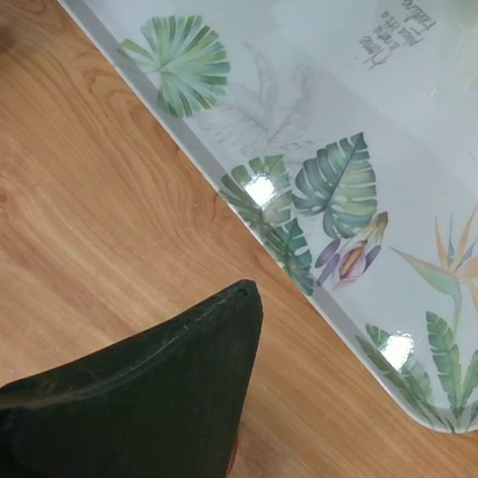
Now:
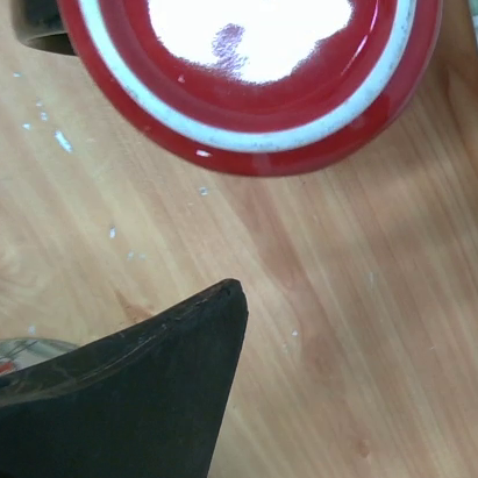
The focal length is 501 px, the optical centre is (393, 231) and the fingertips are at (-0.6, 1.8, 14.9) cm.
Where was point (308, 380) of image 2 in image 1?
out of view
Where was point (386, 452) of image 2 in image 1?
out of view
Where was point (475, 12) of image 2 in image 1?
[244, 220]
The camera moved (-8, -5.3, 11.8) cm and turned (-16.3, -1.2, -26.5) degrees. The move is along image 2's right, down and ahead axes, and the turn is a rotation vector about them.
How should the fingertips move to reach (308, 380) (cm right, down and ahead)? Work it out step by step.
In image 1: out of view, so can't triangulate
Estimated depth ≈ 21.7 cm
Right of the camera = (x − centre x) × depth / focal length = (308 − 393) × 21.7 / 501 = -3.7 cm
Down from the camera = (y − centre y) × depth / focal length = (380 − 231) × 21.7 / 501 = 6.5 cm
From the fingertips = (right, down, depth) − fingertips = (-3.7, 6.5, 21.7) − (-0.6, 1.8, 14.9) = (-3.1, 4.7, 6.8) cm
If I closed now, would that point be between the fingertips? no
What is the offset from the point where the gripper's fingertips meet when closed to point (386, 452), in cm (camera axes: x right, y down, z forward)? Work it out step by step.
In image 1: out of view, so can't triangulate
Estimated depth ≈ 22.8 cm
Right of the camera = (x − centre x) × depth / focal length = (386 − 393) × 22.8 / 501 = -0.3 cm
Down from the camera = (y − centre y) × depth / focal length = (452 − 231) × 22.8 / 501 = 10.1 cm
From the fingertips = (right, down, depth) − fingertips = (-0.3, 10.1, 22.8) − (-0.6, 1.8, 14.9) = (0.3, 8.3, 7.9) cm
If I closed now, would that point be between the fingertips? no
